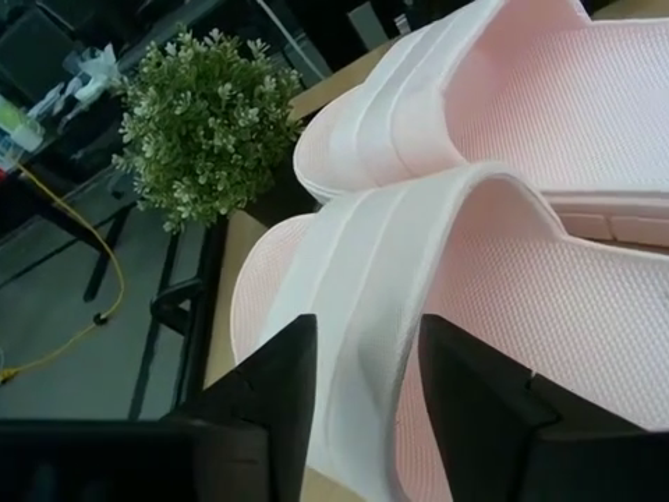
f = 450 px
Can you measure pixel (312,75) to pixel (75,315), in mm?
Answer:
2460mm
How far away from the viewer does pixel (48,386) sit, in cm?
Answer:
236.9cm
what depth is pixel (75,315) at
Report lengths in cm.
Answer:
265.7cm
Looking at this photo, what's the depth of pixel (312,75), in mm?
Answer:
843mm
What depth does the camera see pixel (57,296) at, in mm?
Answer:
2940mm
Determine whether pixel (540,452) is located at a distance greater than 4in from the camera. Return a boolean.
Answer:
false
